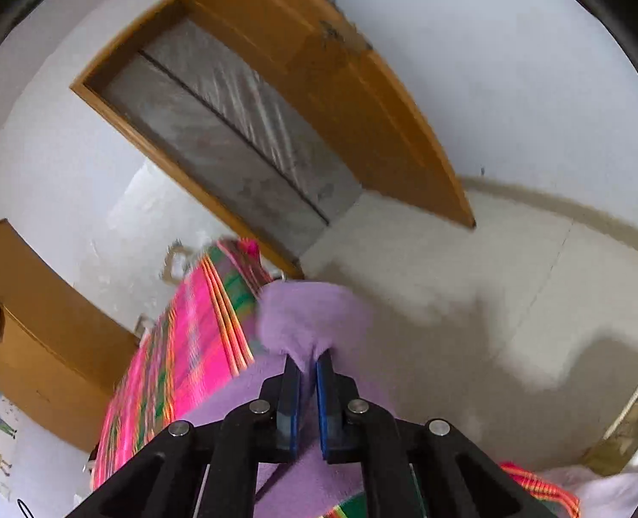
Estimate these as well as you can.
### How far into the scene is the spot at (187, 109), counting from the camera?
approx. 1.322m

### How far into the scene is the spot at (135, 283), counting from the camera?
approx. 1.283m

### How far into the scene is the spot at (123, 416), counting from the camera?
approx. 0.383m

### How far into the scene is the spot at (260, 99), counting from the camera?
approx. 1.474m

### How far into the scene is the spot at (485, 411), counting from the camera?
approx. 0.528m

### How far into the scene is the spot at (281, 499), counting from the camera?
approx. 0.091m

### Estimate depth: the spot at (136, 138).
approx. 1.044m

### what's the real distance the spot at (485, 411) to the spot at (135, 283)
approx. 1.762m

